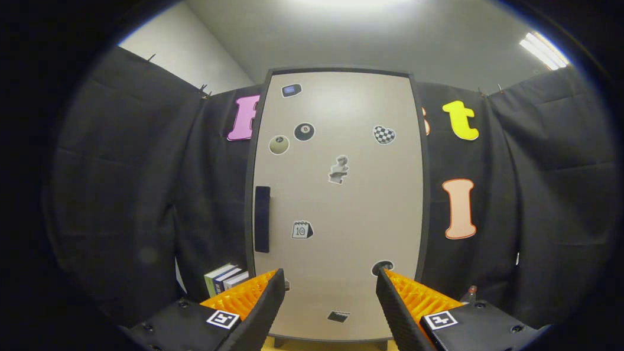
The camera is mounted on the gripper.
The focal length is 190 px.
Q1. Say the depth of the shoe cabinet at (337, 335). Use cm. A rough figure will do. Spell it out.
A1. Thirty-two centimetres.

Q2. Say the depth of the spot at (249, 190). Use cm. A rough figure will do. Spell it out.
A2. Thirty-nine centimetres.

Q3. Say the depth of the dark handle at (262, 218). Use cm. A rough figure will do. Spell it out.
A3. Thirty-five centimetres.

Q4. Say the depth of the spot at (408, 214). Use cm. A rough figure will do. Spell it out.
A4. Thirty-four centimetres.

